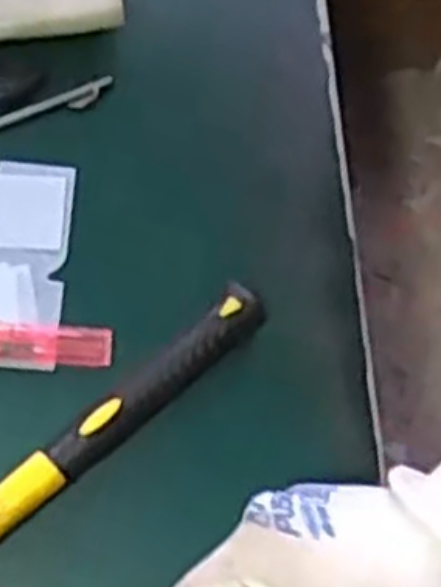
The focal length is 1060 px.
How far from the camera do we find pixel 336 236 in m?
0.611

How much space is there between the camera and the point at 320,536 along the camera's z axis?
1.293ft

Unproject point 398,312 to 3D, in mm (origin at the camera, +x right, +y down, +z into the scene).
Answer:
(231, 26, 1430)

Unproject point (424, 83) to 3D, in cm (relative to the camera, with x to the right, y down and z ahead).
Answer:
(28.3, -29.5, 153.6)

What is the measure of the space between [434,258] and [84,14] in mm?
948

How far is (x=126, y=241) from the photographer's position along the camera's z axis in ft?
1.945

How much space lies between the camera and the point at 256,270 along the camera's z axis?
591mm

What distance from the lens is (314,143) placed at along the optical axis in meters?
0.639

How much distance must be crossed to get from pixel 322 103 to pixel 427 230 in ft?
2.802

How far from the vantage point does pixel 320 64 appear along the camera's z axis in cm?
65.6

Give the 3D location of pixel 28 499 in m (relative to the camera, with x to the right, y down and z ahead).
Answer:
(-0.095, 0.102, 0.521)

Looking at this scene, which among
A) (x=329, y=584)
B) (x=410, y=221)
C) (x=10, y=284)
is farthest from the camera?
(x=410, y=221)

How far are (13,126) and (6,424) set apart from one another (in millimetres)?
175

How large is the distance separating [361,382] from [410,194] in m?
0.945

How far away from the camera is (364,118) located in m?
1.499

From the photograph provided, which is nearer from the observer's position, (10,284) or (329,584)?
(329,584)

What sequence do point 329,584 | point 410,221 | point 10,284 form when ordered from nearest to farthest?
point 329,584 → point 10,284 → point 410,221

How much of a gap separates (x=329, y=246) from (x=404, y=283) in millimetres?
857

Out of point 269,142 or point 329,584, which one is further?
point 269,142

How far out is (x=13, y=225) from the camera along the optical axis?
0.594m

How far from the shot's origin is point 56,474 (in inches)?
20.73

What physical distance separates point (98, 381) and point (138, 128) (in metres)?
0.155
